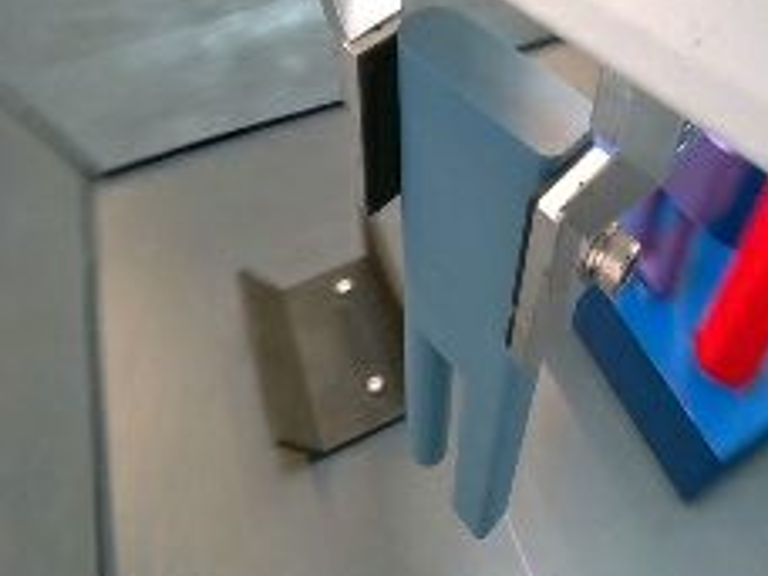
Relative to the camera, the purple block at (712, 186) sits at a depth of 29.5 cm.
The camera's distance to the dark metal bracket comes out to 40.2 cm.
